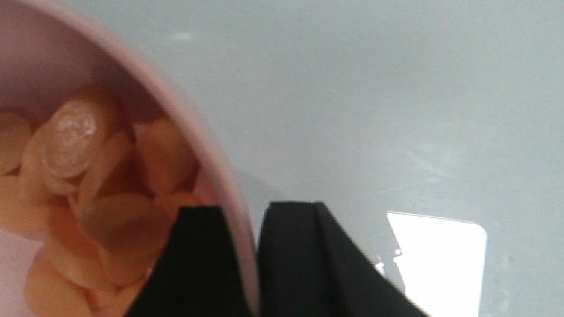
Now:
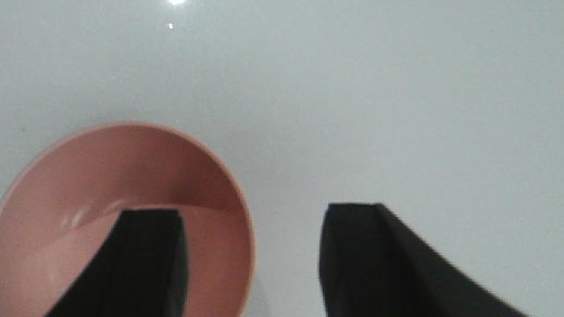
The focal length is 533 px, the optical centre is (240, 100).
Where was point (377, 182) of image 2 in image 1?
[470, 90]
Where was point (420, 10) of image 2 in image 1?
out of view
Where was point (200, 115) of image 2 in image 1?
[164, 38]
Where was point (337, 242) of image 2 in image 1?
on the gripper
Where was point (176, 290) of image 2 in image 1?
on the gripper
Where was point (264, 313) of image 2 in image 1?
hidden
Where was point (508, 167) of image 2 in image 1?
out of view
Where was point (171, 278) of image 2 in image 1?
on the gripper
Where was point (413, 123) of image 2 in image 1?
out of view
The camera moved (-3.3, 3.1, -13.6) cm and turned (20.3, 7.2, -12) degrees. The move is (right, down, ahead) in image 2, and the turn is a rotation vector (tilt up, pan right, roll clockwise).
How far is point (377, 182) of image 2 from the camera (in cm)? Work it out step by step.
In image 1: (470, 90)
Lens distortion: small
Corrected for the turn = (470, 90) rotated by (-20.3, -7.2, 12) degrees = (384, 325)
Shift in y = 325 - 182 = 143 px
Pixels from centre = 325 - 100 = 225 px
Depth = (focal length × move down - pixels from centre × move ahead) / shift = (533 × 3.1 - 225 × (-13.6)) / 143 = (1652.3 - (-3060)) / 143 = 4712.3 / 143 = 33.0 cm
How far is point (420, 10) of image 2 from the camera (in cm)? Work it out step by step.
In image 1: out of view, so can't triangulate
Depth ≈ 36.6 cm
